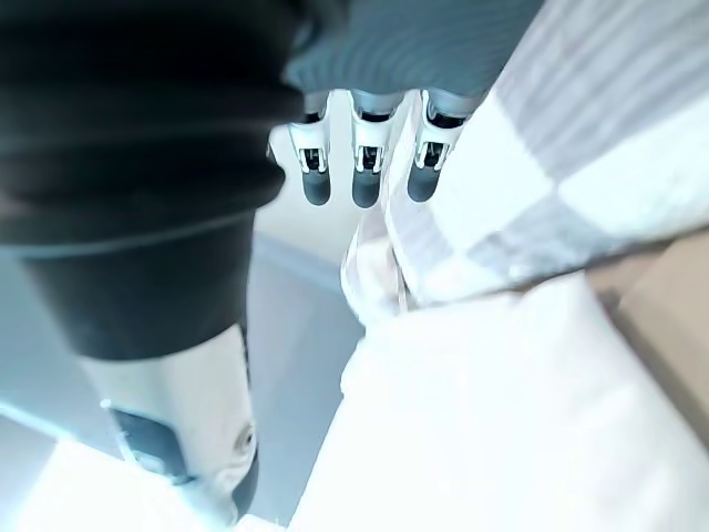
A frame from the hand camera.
What is the direct line distance between pixel 619,69 and pixel 78,280 (metres)? Tell me briefly. Roughly 0.313 metres in a straight line.
So how far away from us is pixel 661,177 in this picture (metres)? Tell me briefly. Close to 0.233 metres.
What distance is pixel 160,350 from the camera at (metres)? Tell me briefly. The camera is 0.069 metres from pixel 160,350.
Say the depth of pixel 619,69. (Unit: metres) Tell me briefly. That's 0.219 metres.
I'm checking: pixel 78,280 further than 0.02 metres from the camera? Write 1 for yes and 0 for no. 1
Range to pixel 307,170 (metres)? Tell me briefly. 0.173 metres or so.
How far is pixel 252,188 from where the picture was taken (metres)? Tell me briefly. Close to 0.062 metres.
Any idea how far pixel 307,170 is from pixel 661,177 (metres)? Tell me briefly. About 0.250 metres, straight-line.
